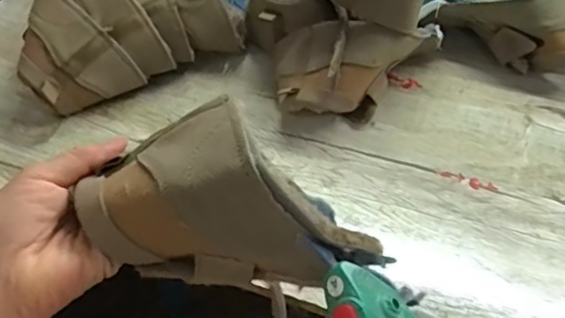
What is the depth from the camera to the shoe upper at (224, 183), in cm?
32.2
